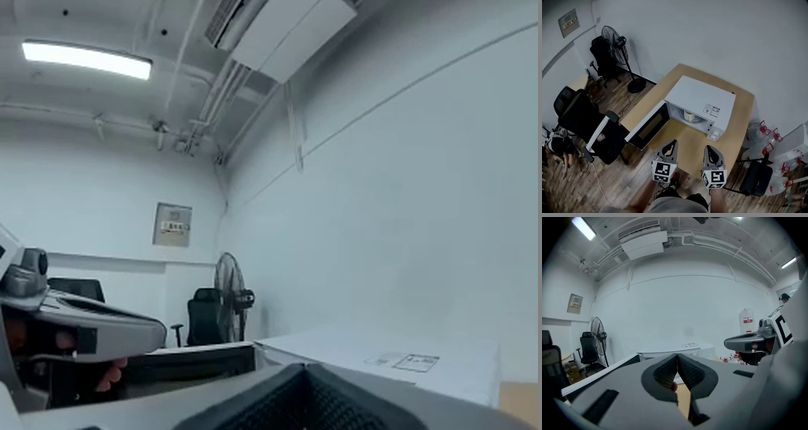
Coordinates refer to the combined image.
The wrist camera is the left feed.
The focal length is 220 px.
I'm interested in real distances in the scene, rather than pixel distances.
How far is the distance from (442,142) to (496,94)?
314mm

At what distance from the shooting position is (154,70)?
2084 millimetres

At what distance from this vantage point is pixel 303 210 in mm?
1579

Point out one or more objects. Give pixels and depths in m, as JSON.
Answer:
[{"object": "microwave", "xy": [393, 364], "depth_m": 0.225}]

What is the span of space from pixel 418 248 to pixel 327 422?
945 mm

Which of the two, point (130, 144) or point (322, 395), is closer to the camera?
point (322, 395)

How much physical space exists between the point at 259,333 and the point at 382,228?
4.843 ft

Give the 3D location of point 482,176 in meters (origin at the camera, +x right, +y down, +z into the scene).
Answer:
(0.781, -0.179, 0.613)

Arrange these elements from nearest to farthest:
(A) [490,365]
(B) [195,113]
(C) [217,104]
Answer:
(A) [490,365]
(C) [217,104]
(B) [195,113]

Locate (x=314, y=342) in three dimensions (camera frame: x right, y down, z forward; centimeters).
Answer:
(8.5, 25.3, 39.4)

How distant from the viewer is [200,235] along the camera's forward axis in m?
2.997

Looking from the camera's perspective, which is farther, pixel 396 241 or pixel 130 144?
pixel 130 144

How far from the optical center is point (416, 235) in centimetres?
81.9

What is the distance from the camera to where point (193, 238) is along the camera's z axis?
9.674ft

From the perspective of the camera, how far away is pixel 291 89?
203.3 cm

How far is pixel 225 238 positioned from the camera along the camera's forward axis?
116.45 inches

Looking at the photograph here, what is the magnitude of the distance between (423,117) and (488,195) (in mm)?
501

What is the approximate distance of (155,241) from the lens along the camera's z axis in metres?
2.735
